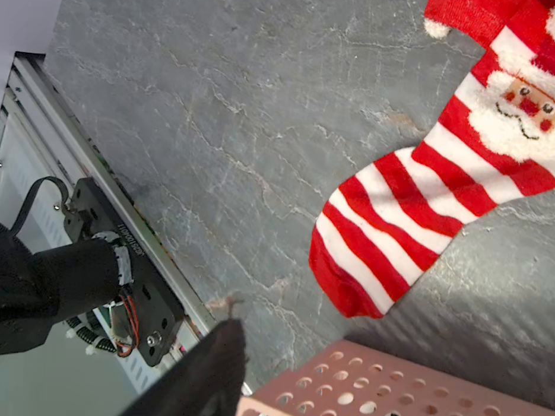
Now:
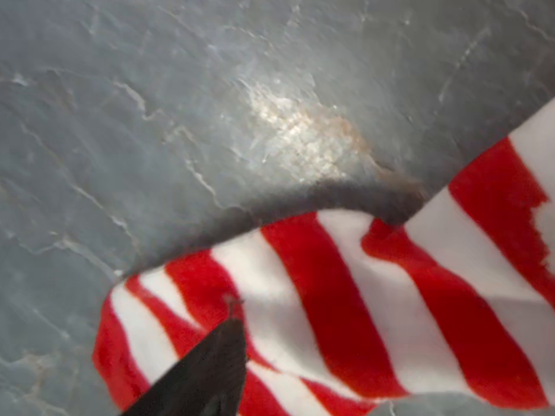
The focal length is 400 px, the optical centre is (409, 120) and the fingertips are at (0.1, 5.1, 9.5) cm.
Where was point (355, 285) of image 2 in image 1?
[412, 179]
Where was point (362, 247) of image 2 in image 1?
[412, 160]
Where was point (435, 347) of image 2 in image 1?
[449, 198]
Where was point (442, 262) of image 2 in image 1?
[443, 157]
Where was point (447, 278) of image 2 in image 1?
[448, 165]
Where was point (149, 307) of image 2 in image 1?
[331, 218]
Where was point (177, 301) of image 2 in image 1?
[343, 203]
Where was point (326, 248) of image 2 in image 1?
[398, 164]
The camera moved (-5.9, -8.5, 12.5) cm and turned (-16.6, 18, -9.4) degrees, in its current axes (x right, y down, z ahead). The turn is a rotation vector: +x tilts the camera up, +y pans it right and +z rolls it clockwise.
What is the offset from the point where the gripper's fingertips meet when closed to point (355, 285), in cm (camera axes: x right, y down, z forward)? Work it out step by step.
Same point in image 1: (412, 179)
Lens distortion: small
Corrected for the turn = (412, 179) rotated by (16.6, -18, 9.4) degrees = (282, 51)
Parallax in y = 51 - 285 = -234 px
Pixels from centre = 51 - 120 = -69 px
Depth = (focal length * move down - pixels from centre * move ahead) / parallax = (400 * (-8.5) - (-69) * 12.5) / (-234) = (-3400 - (-862.5)) / (-234) = -2537.5 / (-234) = 10.8 cm
Right of the camera ≈ -1.5 cm
Down from the camera ≈ 4.2 cm
From the fingertips = (right, down, depth) - fingertips = (-1.5, 4.2, 10.8) - (0.1, 5.1, 9.5) = (-1.6, -0.9, 1.3) cm
If I closed now, would that point be between the fingertips? no
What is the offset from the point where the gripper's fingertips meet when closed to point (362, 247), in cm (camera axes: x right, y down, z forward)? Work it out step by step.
Same point in image 1: (412, 160)
Lens distortion: small
Corrected for the turn = (412, 160) rotated by (16.6, -18, 9.4) degrees = (284, 31)
Parallax in y = 31 - 247 = -216 px
Pixels from centre = 31 - 120 = -89 px
Depth = (focal length * move down - pixels from centre * move ahead) / parallax = (400 * (-8.5) - (-89) * 12.5) / (-216) = (-3400 - (-1112.5)) / (-216) = -2287.5 / (-216) = 10.6 cm
Right of the camera ≈ -1.2 cm
Down from the camera ≈ 3.1 cm
From the fingertips = (right, down, depth) - fingertips = (-1.2, 3.1, 10.6) - (0.1, 5.1, 9.5) = (-1.3, -2.0, 1.1) cm
If I closed now, would that point be between the fingertips? no
